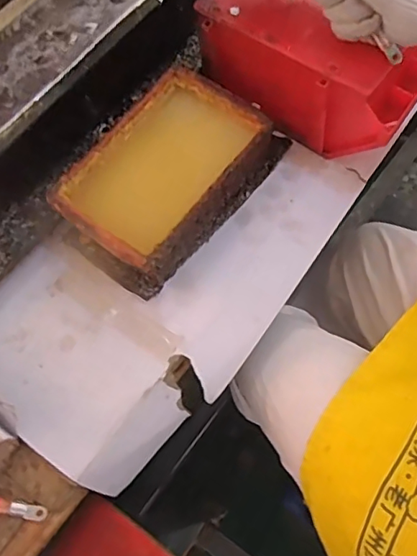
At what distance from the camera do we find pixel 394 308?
58.3 cm

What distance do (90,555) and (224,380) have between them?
21.2cm

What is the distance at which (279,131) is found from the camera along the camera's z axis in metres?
0.59

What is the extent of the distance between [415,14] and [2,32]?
42.7cm

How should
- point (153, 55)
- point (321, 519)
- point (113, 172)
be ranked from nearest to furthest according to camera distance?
1. point (321, 519)
2. point (113, 172)
3. point (153, 55)

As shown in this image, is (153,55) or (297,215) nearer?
(297,215)

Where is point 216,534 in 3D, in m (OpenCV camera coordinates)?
(0.016, 0.443, 0.951)

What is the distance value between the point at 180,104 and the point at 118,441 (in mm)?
337

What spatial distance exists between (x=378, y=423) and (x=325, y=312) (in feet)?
0.74

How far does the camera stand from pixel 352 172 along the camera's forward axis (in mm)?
559

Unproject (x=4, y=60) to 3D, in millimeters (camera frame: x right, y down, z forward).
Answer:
(-211, -229, 568)

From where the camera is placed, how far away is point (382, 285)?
0.61m

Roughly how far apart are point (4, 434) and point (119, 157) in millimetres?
279

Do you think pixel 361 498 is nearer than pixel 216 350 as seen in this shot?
Yes

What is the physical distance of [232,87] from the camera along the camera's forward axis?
58.9cm

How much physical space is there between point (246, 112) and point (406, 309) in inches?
10.55

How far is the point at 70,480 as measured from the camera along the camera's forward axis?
0.50 meters

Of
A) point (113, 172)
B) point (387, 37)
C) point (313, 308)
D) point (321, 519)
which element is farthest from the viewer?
point (313, 308)

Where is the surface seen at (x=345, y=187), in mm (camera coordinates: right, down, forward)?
(147, -97, 555)

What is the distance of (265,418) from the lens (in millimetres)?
544

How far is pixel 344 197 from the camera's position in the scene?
55.1 cm

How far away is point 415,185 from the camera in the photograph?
140.8 centimetres
